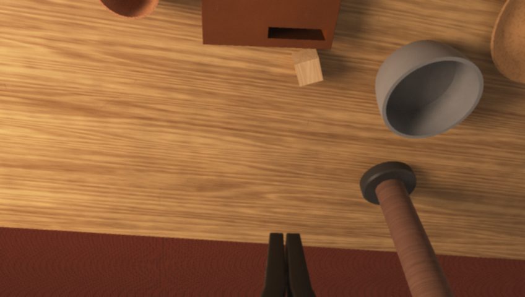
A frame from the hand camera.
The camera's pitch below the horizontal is 48°.
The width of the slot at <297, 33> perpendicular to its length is 1.3 cm.
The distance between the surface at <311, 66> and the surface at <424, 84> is 16.4 cm.
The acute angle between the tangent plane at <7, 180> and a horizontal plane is 0°.
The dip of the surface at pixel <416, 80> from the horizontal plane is 0°.
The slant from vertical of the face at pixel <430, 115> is 8°.
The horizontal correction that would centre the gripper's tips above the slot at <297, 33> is 7.2 cm.
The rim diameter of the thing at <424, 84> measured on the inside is 10.9 cm.
